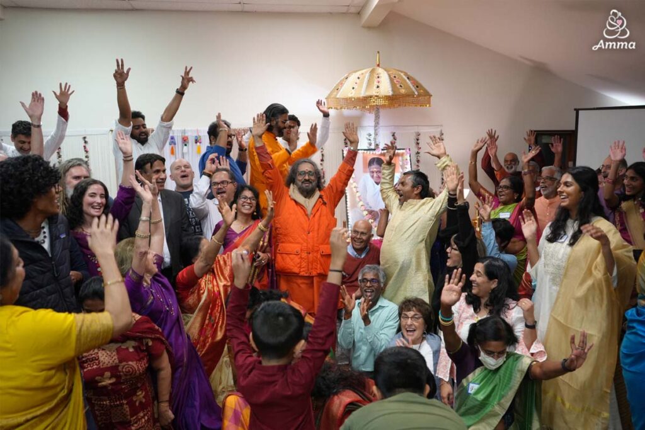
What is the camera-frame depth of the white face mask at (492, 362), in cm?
259.2
